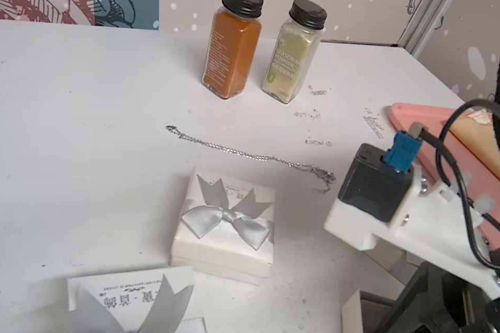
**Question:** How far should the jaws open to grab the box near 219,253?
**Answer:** Somewhere near 7.1 centimeters.

